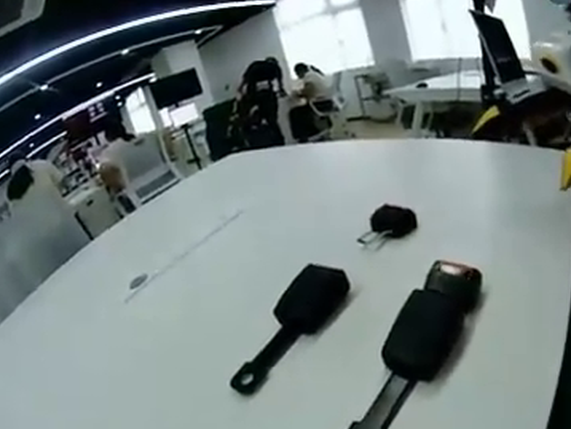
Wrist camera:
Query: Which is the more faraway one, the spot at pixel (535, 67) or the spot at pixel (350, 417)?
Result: the spot at pixel (535, 67)
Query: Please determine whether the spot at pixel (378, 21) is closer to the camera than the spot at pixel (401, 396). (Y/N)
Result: N
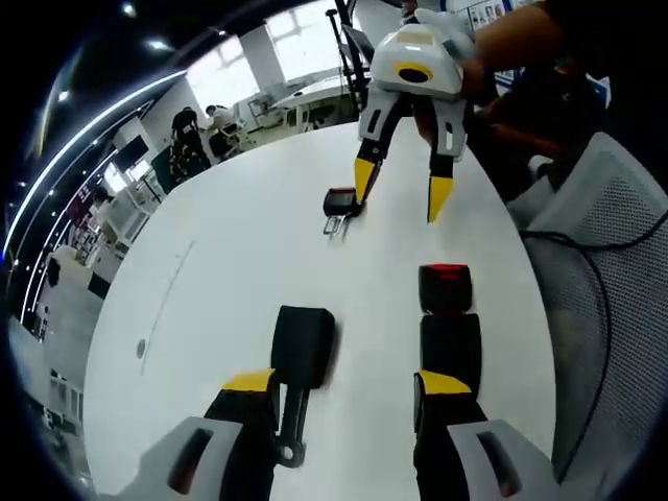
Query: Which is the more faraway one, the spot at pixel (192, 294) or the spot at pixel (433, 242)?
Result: the spot at pixel (192, 294)
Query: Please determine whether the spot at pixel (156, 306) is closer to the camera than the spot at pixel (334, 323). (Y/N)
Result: N
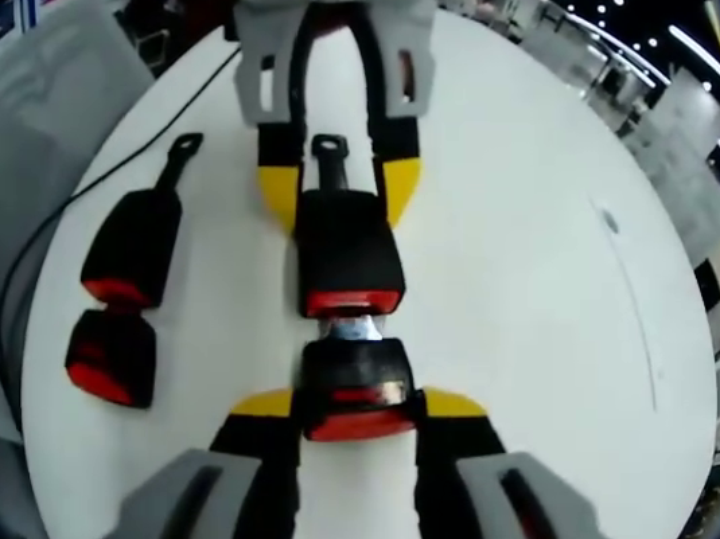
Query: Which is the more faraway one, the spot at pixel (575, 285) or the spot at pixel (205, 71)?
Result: the spot at pixel (205, 71)
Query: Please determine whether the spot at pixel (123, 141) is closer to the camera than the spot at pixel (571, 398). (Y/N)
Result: N
